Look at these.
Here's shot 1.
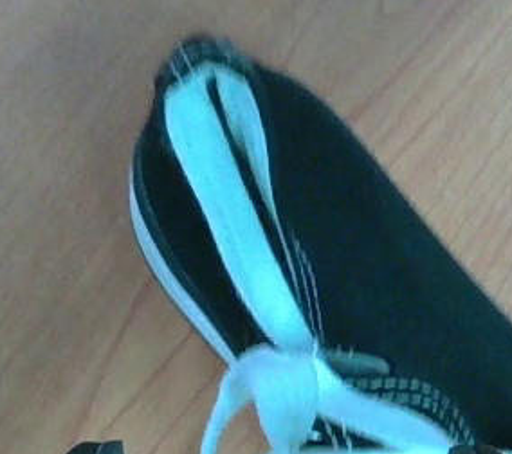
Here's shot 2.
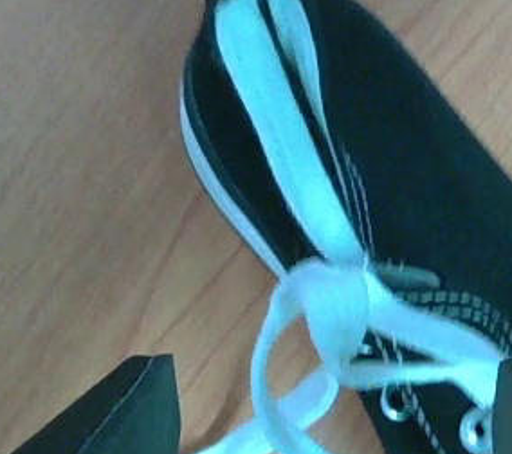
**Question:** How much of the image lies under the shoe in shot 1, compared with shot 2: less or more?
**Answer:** less

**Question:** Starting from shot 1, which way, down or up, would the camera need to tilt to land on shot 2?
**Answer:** down

